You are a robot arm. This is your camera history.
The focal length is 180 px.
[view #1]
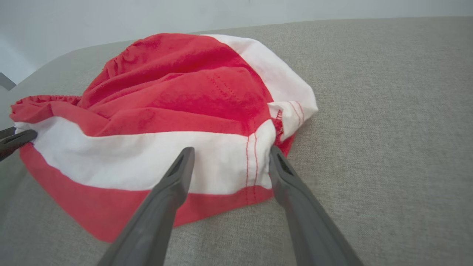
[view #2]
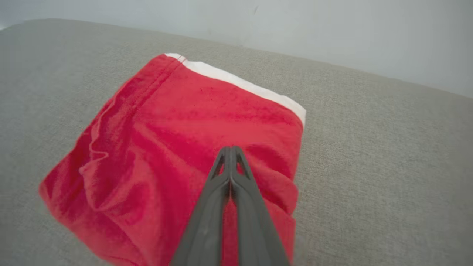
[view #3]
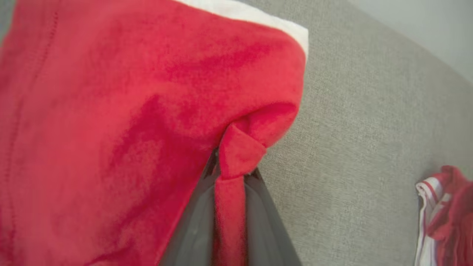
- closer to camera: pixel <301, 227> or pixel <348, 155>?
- Pixel <301, 227>
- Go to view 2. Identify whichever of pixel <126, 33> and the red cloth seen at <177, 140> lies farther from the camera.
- Pixel <126, 33>
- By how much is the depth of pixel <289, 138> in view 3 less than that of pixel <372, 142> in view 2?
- 1.4 in
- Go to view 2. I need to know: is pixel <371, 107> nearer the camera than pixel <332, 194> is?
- No
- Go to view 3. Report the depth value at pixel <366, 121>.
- 8.0 in
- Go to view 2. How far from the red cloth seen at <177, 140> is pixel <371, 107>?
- 10.0 in
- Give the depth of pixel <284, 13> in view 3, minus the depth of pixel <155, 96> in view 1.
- 3.1 in
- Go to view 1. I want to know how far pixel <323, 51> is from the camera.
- 8.6 in
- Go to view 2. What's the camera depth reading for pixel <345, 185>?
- 6.6 in
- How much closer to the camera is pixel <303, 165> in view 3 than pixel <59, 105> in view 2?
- 1.4 in
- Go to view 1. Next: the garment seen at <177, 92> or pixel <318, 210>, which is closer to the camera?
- Pixel <318, 210>
